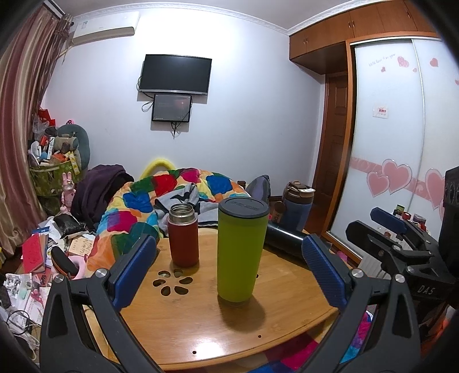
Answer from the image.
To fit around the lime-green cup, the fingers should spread 5.9 cm.
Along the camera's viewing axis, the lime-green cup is 19.7 cm out.
